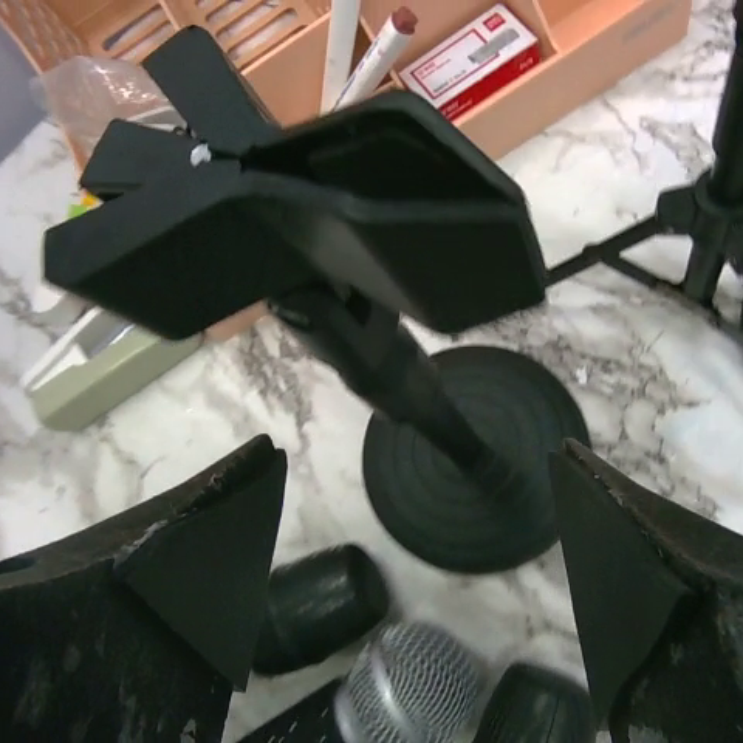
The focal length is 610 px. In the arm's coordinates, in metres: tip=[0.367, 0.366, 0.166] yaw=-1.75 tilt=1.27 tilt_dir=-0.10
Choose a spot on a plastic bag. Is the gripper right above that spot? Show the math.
Plastic bag: at (87, 92)
Going straight down, the gripper lands at: (500, 530)
Error right in the picture: about -0.123 m
Error up in the picture: about 0.143 m
Picture right, in the arm's axes = (cos(yaw), sin(yaw)) = (cos(-1.75), sin(-1.75)) = (-0.178, -0.984)
Picture up, in the arm's axes = (-sin(yaw), cos(yaw)) = (0.984, -0.178)
Move = error right * picture right + error up * picture up = -0.123 * (-0.178, -0.984) + 0.143 * (0.984, -0.178) = (0.163, 0.096) m
Goal = tip + move = (0.367, 0.366) + (0.163, 0.096) = (0.530, 0.462) m
Length of the move = sqrt(0.163^2 + 0.096^2) = 0.189 m
Lined up (within 0.02 m)? 0.189 >= 0.02, so no
